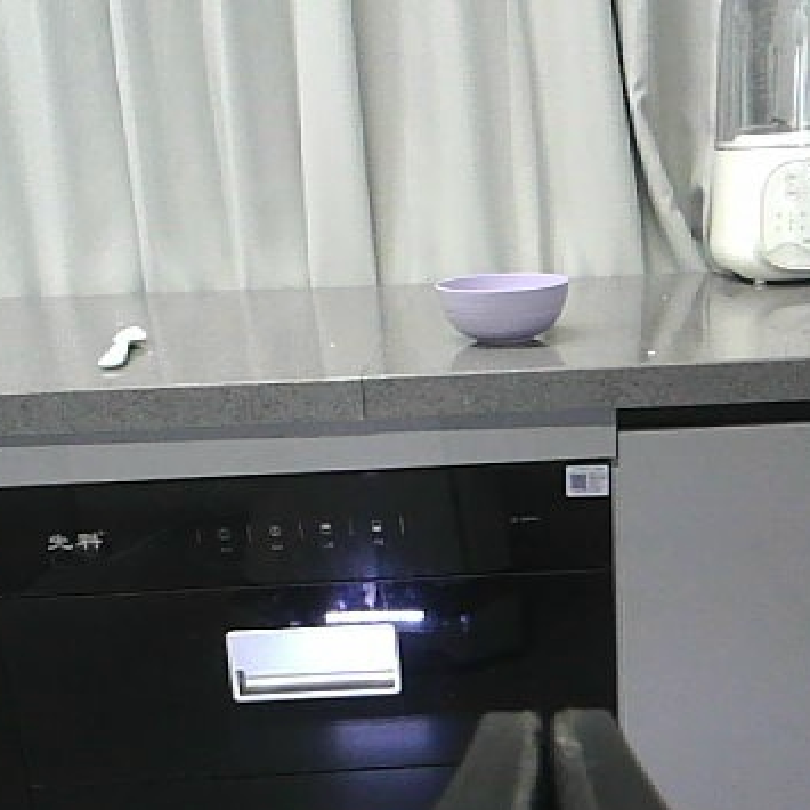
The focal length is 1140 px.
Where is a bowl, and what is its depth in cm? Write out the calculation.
Location: (500, 309)
Edge pixels: (443, 308), (562, 308)
Apparent span = 562 − 443 = 119 px
True span ≈ 11.5 cm
Distance from the camera = focal length × true span / apparent span = 1140 × 11.5 / 119 = 110.2 cm
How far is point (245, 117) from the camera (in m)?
1.540
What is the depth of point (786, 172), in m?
1.375
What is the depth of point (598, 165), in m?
1.578
